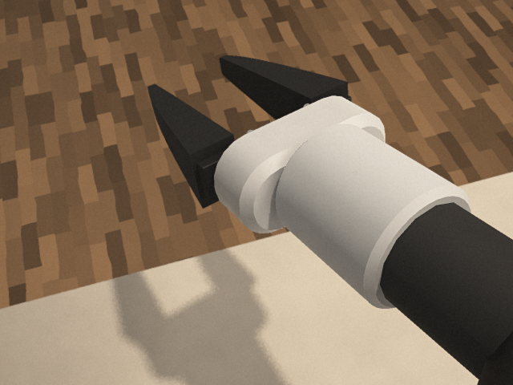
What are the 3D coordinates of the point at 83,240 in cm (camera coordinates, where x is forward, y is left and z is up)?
(129.2, 38.6, -10.7)

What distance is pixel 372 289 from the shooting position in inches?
8.67

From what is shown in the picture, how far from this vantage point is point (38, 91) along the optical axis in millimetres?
1580

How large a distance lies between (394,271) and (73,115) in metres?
1.435

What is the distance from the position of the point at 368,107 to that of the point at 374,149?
133.5 cm

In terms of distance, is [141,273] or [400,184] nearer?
[400,184]

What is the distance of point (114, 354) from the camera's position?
0.434 metres

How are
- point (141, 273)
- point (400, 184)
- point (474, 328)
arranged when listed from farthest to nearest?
point (141, 273) → point (400, 184) → point (474, 328)

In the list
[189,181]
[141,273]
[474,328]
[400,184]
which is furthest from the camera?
[141,273]

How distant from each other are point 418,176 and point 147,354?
28.7 cm

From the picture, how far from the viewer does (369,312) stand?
17.82 inches

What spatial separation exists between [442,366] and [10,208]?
1165 mm

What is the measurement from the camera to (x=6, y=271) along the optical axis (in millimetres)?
1246

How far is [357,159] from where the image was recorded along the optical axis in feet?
0.764

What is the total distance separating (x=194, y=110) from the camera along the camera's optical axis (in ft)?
1.019

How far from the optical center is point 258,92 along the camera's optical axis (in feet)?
1.134

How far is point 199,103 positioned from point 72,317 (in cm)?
114.5

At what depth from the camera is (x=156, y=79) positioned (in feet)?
5.264

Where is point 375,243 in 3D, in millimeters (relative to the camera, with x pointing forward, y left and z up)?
(210, -43, -19)

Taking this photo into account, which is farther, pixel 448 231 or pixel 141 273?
pixel 141 273

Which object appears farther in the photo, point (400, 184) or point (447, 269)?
point (400, 184)

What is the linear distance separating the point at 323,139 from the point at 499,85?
1499mm

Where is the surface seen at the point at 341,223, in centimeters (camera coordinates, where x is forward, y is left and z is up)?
(22.4, -3.3, -1.2)
